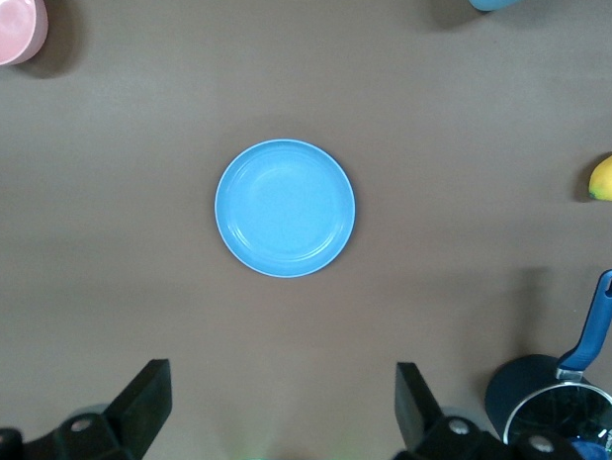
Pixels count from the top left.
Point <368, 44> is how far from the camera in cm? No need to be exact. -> 51 centimetres.
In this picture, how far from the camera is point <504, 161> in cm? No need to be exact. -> Depth: 54 centimetres.
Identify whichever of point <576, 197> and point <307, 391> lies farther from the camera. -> That would be point <307, 391>.
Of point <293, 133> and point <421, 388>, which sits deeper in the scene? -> Point <293, 133> is farther.
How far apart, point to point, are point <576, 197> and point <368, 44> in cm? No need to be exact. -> Just about 37 centimetres.
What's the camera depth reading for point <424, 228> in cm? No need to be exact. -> Its depth is about 57 centimetres.
